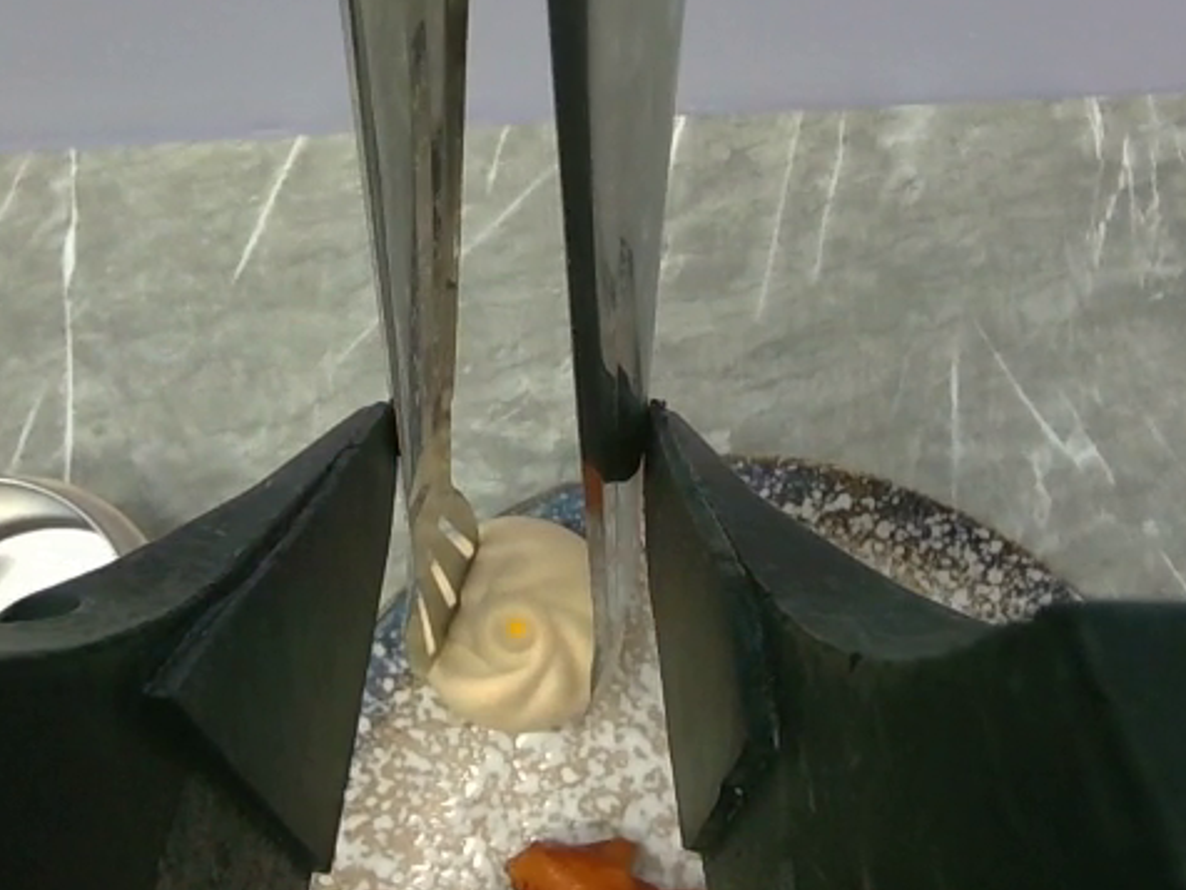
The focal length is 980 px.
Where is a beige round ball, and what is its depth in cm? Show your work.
Position in the image: (512, 646)
Endpoints: (490, 725), (567, 530)
Apparent span = √((567 − 490)² + (725 − 530)²) = 210 px
Physical span ≈ 5.7 cm
Distance = focal length × physical span / apparent span = 980 × 5.7 / 210 = 26.6 cm
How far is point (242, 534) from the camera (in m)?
0.095
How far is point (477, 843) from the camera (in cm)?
27.6
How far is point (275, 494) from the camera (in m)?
0.108
